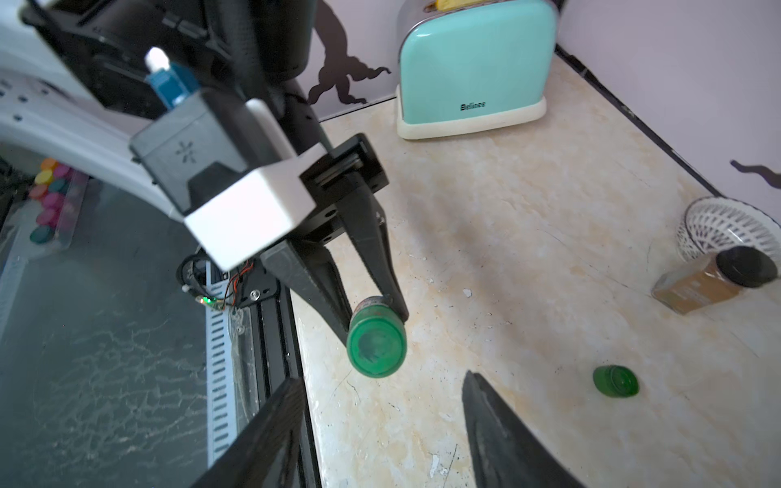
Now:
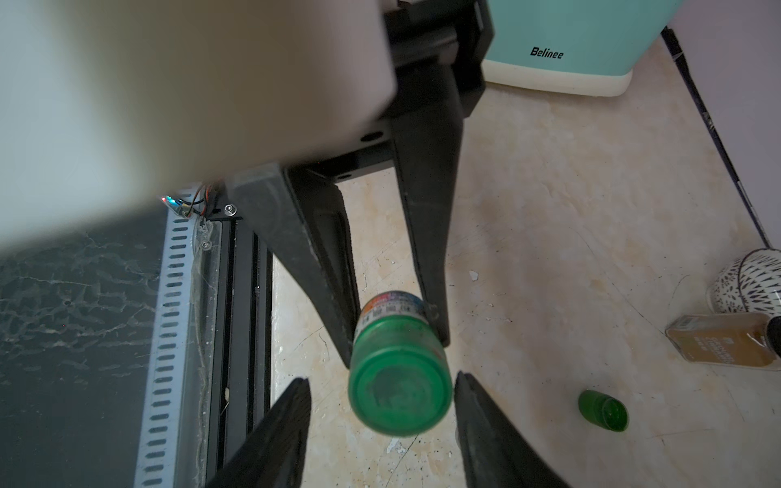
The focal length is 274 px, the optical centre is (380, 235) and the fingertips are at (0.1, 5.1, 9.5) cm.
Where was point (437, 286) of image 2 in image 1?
[387, 281]
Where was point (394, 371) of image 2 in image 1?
[367, 334]
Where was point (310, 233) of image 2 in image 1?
[310, 273]
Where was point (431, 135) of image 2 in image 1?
[355, 205]
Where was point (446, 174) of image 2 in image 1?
[369, 221]
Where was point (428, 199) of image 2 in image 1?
[365, 236]
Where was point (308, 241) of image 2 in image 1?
[309, 277]
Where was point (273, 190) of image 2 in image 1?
[285, 254]
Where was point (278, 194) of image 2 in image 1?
[288, 256]
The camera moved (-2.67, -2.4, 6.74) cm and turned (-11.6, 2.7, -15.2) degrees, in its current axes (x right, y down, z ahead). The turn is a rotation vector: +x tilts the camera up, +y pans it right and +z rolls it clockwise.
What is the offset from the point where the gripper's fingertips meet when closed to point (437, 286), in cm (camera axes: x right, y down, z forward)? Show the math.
Same point in image 1: (387, 281)
Lens distortion: small
Corrected for the turn = (387, 281) rotated by (11.6, -2.7, 15.2) degrees = (369, 224)
Disparity in x = 369 - 437 = -68 px
Pixels from centre = 369 - 380 = -11 px
Depth = (focal length × move right - pixels from centre × move ahead) / disparity = (274 × (-2.67) - (-11) × 6.74) / (-68) = (-731.58 - (-74.14)) / (-68) = -657.44 / (-68) = 9.7 cm
Right of the camera = (x - centre x) × depth / focal length = (437 - 380) × 9.7 / 274 = 2.0 cm
Down from the camera = (y - centre y) × depth / focal length = (286 - 235) × 9.7 / 274 = 1.8 cm
Offset = (right, down, depth) - fingertips = (2.0, 1.8, 9.7) - (0.1, 5.1, 9.5) = (1.9, -3.3, 0.2) cm
Between the fingers? no
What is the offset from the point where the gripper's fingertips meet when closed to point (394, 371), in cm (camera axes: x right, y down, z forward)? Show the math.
Same point in image 1: (367, 334)
Lens distortion: small
Corrected for the turn = (367, 334) rotated by (11.6, -2.7, 15.2) degrees = (338, 268)
Disparity in y = 268 - 371 = -103 px
Pixels from centre = 268 - 235 = 33 px
Depth = (focal length × move down - pixels from centre × move ahead) / disparity = (274 × (-2.4) - 33 × 6.74) / (-103) = (-657.6 - 222.42) / (-103) = -880.02 / (-103) = 8.5 cm
Right of the camera ≈ 0.4 cm
Down from the camera ≈ 4.0 cm
Offset = (right, down, depth) - fingertips = (0.4, 4.0, 8.5) - (0.1, 5.1, 9.5) = (0.3, -1.1, -1.0) cm
Between the fingers? maybe
